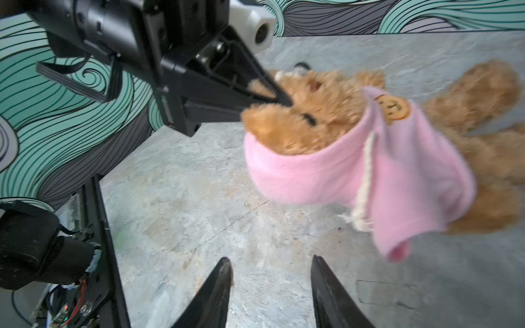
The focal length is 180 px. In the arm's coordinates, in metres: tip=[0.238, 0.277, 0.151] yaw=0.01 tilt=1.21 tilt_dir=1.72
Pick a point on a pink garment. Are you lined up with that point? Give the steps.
Pink garment: at (423, 182)
Spot straight below the gripper: (314, 300)
Error right in the image ≈ 0.097 m
Error up in the image ≈ 0.045 m
Image right, in the arm's axes = (cos(yaw), sin(yaw)) = (cos(0.01), sin(0.01)) = (1.000, 0.010)
Image up, in the arm's axes = (-sin(yaw), cos(yaw)) = (-0.010, 1.000)
Move = error right × image right + error up × image up = 0.097 × (1.000, 0.010) + 0.045 × (-0.010, 1.000) = (0.097, 0.046) m
Target = tip + move = (0.238, 0.277) + (0.097, 0.046) = (0.335, 0.323) m
Length of the move = √(0.097² + 0.046²) = 0.107 m
Lined up (within 0.02 m)? 0.107 ≥ 0.02, so no
